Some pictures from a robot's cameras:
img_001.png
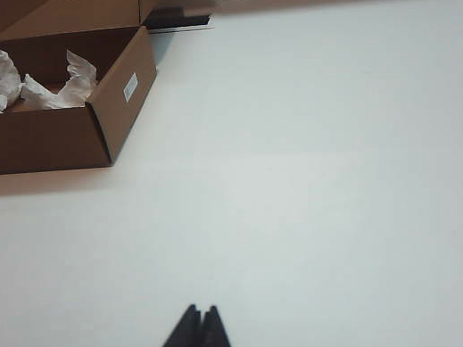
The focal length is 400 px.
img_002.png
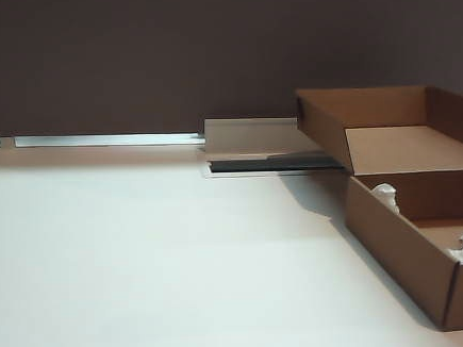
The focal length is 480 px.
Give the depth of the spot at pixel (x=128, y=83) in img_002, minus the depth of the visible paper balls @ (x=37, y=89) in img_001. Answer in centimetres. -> 32.9 centimetres
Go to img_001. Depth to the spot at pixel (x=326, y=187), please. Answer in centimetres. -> roughly 29.6 centimetres
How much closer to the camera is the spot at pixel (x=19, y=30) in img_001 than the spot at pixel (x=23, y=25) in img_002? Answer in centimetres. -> 18.4 centimetres
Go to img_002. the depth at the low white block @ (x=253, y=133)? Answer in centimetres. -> roughly 76.4 centimetres
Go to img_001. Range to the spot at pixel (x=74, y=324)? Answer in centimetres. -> roughly 23.8 centimetres
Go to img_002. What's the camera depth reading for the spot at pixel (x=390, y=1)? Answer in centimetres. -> roughly 73.1 centimetres
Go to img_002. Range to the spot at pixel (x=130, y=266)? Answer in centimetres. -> roughly 45.4 centimetres
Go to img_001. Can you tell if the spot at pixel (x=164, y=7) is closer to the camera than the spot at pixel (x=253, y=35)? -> no
